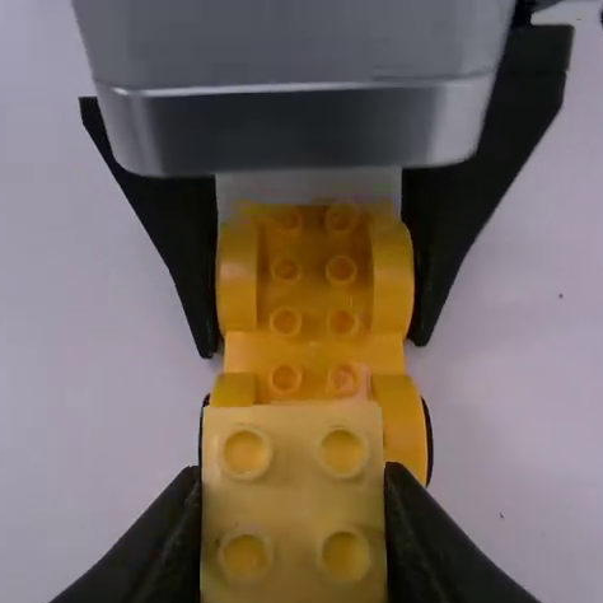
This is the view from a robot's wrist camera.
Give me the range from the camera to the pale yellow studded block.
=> 8.8 cm
